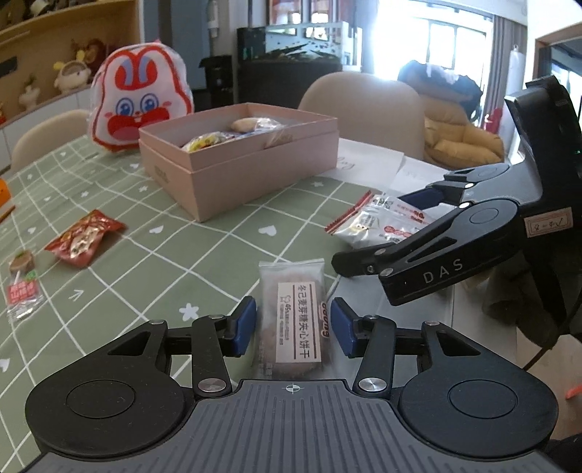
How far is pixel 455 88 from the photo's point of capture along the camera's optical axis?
5.437ft

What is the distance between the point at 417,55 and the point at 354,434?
440.3cm

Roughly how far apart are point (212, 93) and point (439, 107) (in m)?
1.909

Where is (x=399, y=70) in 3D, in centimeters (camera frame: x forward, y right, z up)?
(177.2, 87.5, 139.0)

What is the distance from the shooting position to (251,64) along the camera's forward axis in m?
1.910

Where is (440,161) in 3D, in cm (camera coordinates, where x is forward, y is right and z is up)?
(151.5, 95.5, 51.1)

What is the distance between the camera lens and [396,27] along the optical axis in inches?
112.63

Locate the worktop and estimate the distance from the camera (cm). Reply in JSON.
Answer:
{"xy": [204, 255], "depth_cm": 20.6}

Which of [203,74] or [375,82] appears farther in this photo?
[203,74]

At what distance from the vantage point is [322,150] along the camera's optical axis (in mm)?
313

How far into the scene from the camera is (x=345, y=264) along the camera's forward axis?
0.180 m

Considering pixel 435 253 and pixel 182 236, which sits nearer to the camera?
pixel 435 253

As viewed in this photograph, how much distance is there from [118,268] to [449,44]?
4.591 meters

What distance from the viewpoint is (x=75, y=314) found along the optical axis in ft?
0.492

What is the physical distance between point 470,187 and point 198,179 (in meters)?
0.219

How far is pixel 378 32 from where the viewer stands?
2.953 meters

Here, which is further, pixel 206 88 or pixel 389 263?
pixel 206 88

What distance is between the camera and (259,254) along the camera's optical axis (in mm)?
209
